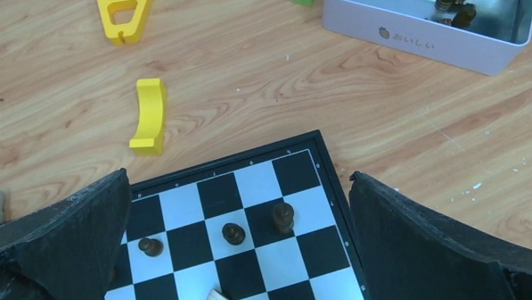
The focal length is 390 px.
Measure how far the chessboard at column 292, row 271 is from the gripper's fingertips. Reply in plain English.
The separation between the fingertips and the chessboard measures 19.3cm.
